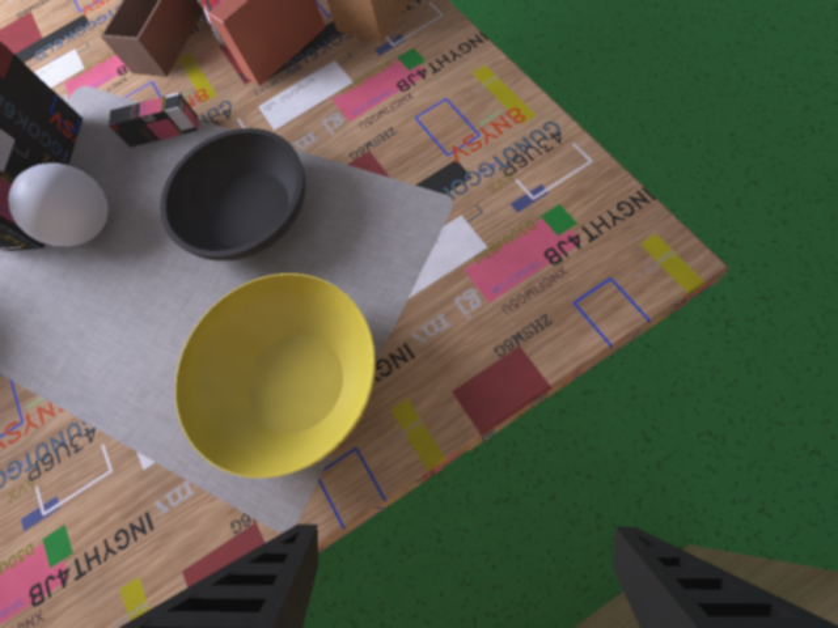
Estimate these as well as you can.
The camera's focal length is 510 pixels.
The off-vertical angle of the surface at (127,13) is 0 degrees.
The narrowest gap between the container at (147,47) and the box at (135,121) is 0.061 m.
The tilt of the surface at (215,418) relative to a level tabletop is 46 degrees.
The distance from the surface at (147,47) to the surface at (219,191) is 0.172 m.
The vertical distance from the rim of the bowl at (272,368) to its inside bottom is 0.038 m.
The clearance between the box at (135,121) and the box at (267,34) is 0.059 m.
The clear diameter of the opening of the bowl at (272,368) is 0.133 m.
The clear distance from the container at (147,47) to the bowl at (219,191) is 0.140 m.
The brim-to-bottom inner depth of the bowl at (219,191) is 0.029 m.
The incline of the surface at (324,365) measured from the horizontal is 0 degrees.
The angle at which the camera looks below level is 67 degrees.
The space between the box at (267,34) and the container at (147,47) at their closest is 0.086 m.
